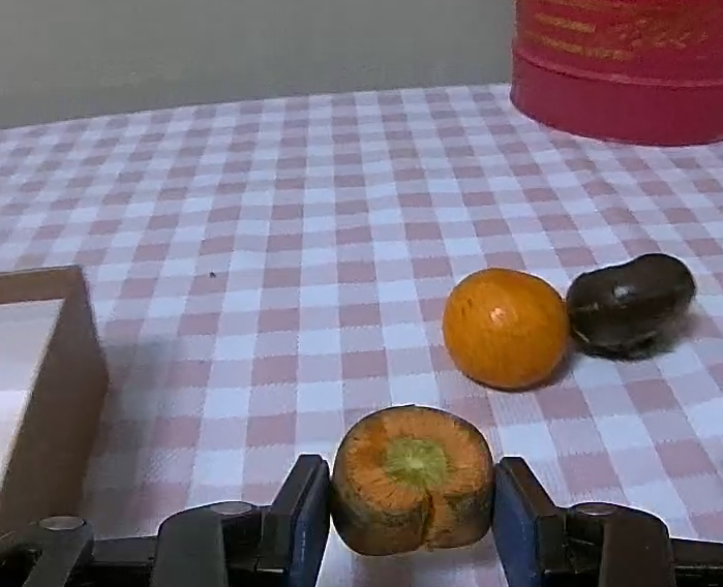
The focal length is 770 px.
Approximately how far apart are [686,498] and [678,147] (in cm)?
26.1

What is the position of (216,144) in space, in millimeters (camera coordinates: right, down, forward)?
(-83, -84, 429)

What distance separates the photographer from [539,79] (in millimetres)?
422

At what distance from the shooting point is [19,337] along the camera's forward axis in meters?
0.23

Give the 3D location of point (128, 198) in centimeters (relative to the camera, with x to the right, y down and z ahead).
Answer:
(-11.7, -4.7, 37.3)

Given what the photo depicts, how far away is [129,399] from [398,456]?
0.422 feet

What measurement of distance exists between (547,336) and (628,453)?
0.136ft

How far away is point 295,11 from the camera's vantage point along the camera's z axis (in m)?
0.50

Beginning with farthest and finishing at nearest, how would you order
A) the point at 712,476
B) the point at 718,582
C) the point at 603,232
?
the point at 603,232
the point at 712,476
the point at 718,582

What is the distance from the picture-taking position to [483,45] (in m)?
0.51

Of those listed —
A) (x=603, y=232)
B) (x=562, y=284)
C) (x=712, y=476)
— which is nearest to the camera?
(x=712, y=476)

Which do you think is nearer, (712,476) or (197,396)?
(712,476)

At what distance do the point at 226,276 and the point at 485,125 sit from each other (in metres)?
0.20

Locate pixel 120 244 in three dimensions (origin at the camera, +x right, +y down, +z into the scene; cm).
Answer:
(-10.8, -2.2, 33.5)

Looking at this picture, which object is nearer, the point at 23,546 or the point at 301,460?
the point at 23,546

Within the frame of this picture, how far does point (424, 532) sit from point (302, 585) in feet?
0.12

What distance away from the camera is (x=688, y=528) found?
0.18 metres

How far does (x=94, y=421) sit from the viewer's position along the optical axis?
22.6cm

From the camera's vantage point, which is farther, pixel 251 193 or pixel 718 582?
pixel 251 193

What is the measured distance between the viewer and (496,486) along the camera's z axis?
13.7 cm

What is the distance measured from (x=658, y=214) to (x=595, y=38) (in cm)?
11.5

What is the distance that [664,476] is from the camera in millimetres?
198

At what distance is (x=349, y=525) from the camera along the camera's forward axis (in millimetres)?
142
